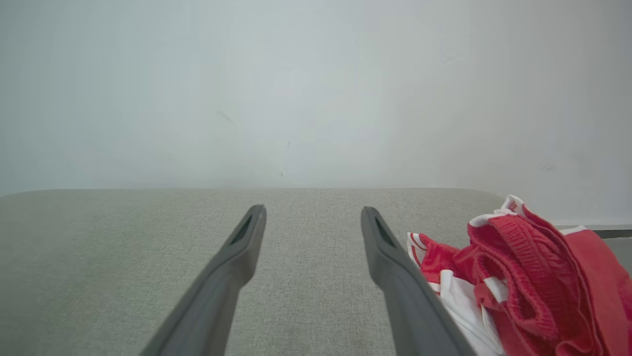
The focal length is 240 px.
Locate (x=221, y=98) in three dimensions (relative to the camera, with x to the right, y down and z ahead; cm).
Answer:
(-23.0, -25.1, 60.5)

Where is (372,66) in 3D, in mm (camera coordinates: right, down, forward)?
(137, -304, 546)

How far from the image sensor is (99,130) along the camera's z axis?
671 millimetres

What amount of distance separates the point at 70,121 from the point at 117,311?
29.42 inches

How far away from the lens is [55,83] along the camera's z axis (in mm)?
609

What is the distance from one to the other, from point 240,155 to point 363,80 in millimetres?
385

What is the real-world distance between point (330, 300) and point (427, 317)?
184 mm

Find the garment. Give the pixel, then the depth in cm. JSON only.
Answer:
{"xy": [528, 267], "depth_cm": 16.7}

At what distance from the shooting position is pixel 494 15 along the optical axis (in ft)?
1.571

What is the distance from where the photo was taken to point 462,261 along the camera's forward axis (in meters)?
0.234

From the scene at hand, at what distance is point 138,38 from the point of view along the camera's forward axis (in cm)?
54.4

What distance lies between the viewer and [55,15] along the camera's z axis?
0.524m

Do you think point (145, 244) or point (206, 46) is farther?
point (206, 46)

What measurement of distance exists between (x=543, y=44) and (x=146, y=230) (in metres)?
0.862

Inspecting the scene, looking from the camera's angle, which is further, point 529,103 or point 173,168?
point 173,168

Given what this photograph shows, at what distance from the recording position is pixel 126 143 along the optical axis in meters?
0.686

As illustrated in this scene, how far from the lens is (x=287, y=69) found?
1.842 feet

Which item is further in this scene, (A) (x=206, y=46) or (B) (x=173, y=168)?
(B) (x=173, y=168)
